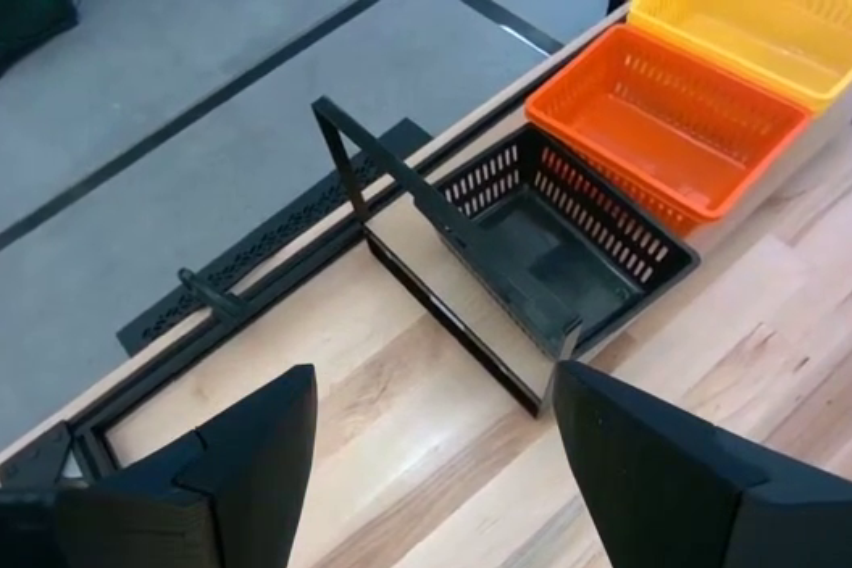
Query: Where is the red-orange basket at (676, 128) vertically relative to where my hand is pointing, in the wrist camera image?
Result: Up 3.9 cm
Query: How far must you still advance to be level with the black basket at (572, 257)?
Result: 29.1 cm
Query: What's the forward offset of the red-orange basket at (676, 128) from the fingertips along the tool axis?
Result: 35.3 cm
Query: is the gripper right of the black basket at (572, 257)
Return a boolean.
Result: False
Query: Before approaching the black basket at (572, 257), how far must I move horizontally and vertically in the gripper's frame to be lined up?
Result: Right 13.2 cm; down 5.4 cm
